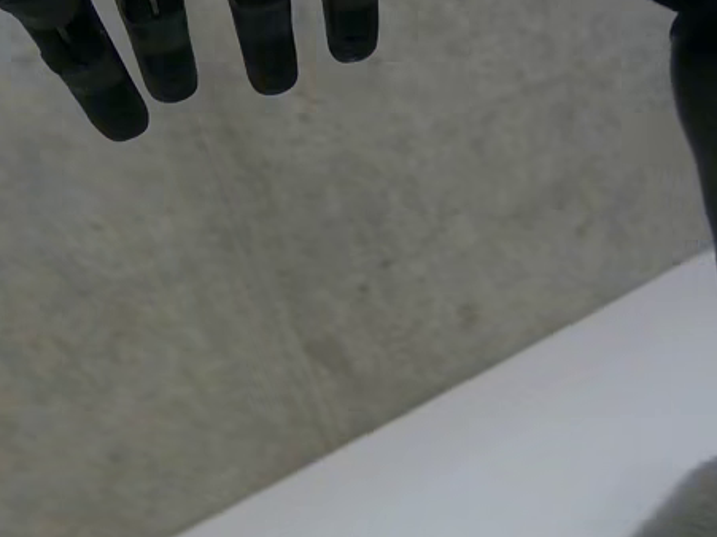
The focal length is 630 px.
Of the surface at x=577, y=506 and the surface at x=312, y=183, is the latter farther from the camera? Yes.
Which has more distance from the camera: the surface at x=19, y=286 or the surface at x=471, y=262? The surface at x=471, y=262.
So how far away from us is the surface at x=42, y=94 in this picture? 0.610 meters.
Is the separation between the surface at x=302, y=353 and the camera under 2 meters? Yes.
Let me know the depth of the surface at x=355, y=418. 0.693 meters.
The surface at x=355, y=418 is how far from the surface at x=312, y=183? 0.266 meters.
